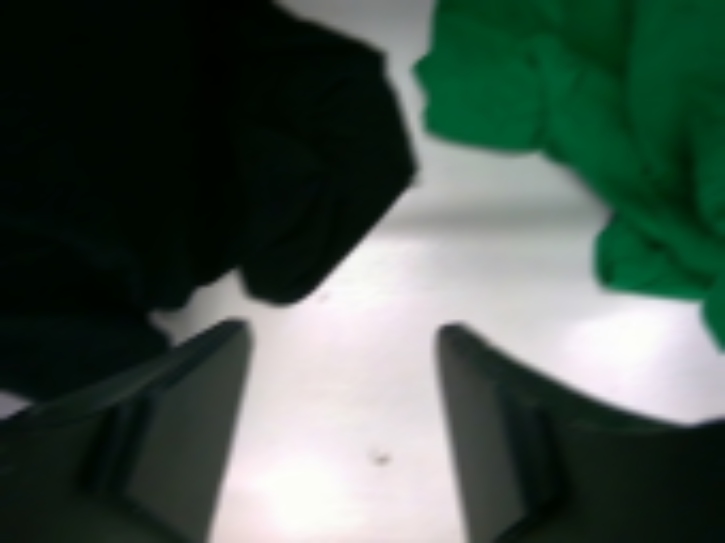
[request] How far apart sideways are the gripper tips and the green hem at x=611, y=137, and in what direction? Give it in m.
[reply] Right by 0.239 metres.
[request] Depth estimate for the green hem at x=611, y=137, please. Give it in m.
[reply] 0.408 metres.
